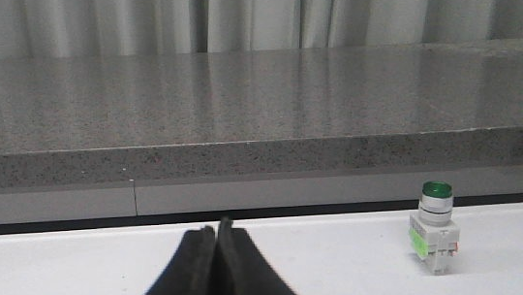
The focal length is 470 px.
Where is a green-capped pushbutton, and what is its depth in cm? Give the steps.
Pixel: (433, 242)
Opposite edges: (425, 182), (441, 273)
Apparent span = sqrt((441 - 425)**2 + (273 - 182)**2) = 92 px
Physical span ~ 8.4 cm
Depth = focal length * physical span / apparent span = 470 * 8.4 / 92 = 42.9 cm
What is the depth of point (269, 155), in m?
0.519
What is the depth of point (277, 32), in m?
1.074
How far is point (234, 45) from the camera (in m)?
1.102
